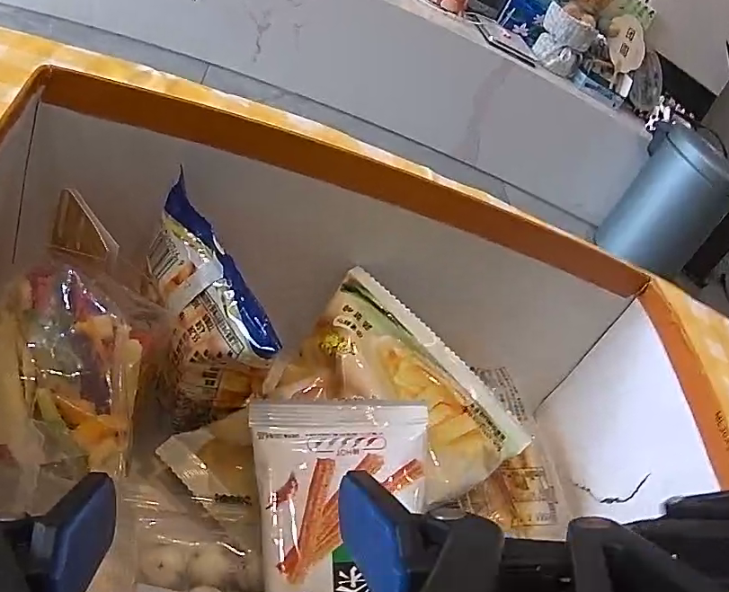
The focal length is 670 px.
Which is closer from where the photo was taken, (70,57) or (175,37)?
(70,57)

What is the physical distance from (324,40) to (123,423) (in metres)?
1.378

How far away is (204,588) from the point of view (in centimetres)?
19.7

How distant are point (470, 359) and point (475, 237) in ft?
0.231

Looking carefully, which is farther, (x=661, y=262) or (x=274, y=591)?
(x=661, y=262)

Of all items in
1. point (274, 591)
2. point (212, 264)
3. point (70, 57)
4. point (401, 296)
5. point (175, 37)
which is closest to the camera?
point (274, 591)

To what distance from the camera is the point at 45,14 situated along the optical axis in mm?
1321

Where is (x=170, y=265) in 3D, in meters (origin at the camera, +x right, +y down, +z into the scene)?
(-0.066, -0.011, 0.224)

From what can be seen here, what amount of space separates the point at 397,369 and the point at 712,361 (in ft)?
1.480

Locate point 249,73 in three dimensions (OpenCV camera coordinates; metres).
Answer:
(-0.248, -0.512, 1.473)

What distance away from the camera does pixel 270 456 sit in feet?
0.703

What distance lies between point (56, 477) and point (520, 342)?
0.733ft

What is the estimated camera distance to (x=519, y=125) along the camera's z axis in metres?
1.592

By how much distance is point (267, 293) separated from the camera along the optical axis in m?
0.283

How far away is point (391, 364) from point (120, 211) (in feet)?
0.385

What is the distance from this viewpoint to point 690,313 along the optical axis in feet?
2.034

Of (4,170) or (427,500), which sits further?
(427,500)

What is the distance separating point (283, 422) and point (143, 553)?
6.5 centimetres

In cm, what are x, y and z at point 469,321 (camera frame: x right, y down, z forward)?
(4.9, 1.1, 31.3)

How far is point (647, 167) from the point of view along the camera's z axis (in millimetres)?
1564

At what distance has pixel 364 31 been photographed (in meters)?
1.429

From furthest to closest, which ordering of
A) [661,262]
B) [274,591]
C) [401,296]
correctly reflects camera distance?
[661,262], [401,296], [274,591]

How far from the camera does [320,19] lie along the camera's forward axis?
1.404 meters
